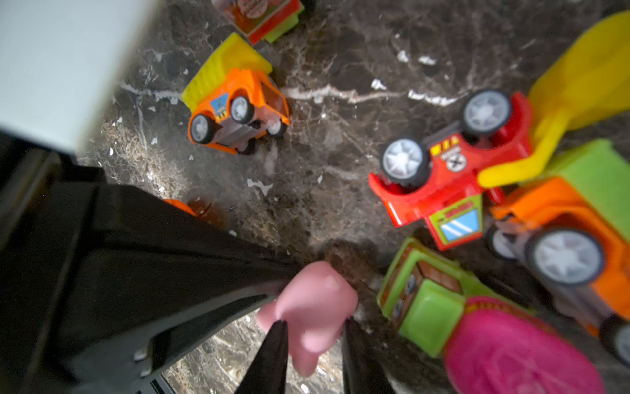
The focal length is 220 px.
I need to line up with the yellow scoop at (558,101). How far sideways? Round it. Looks like 0.06 m right.
What's the camera's distance to the yellow scoop at (558,101)? Round it. I'd say 0.05 m.
What's the vertical misalignment between the gripper heading and the yellow scoop at (558,101), seen in the wrist cam? Round it. Jog 0.08 m up.
